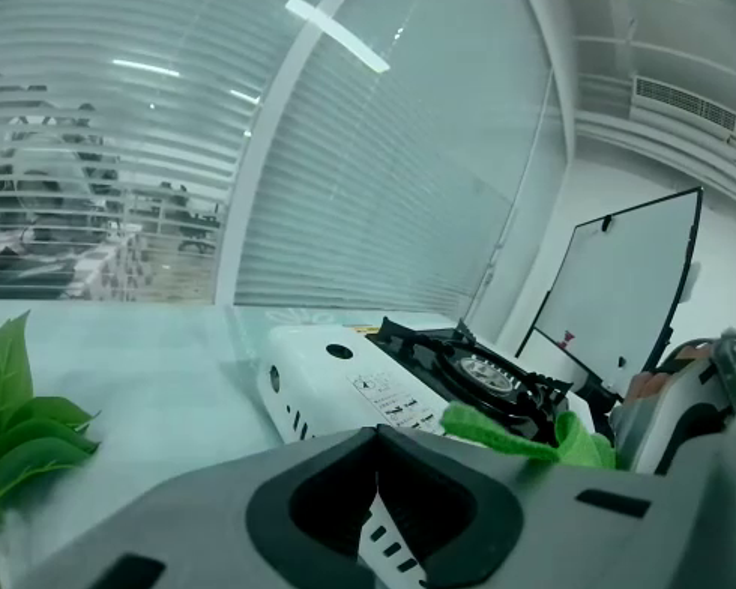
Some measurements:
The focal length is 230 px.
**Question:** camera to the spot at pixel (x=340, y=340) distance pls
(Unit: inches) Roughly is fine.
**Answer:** Maybe 8 inches.

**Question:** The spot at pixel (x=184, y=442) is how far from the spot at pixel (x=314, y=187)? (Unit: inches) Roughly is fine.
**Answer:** Roughly 17 inches in a straight line.

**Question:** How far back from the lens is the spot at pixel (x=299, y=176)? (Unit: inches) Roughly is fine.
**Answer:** 15 inches, roughly.

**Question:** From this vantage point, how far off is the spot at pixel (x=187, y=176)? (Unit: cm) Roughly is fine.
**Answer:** It's about 26 centimetres away.

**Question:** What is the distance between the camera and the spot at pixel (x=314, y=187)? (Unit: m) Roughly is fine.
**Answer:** Estimated at 0.41 metres.

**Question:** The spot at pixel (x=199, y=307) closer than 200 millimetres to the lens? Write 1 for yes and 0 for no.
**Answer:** 0

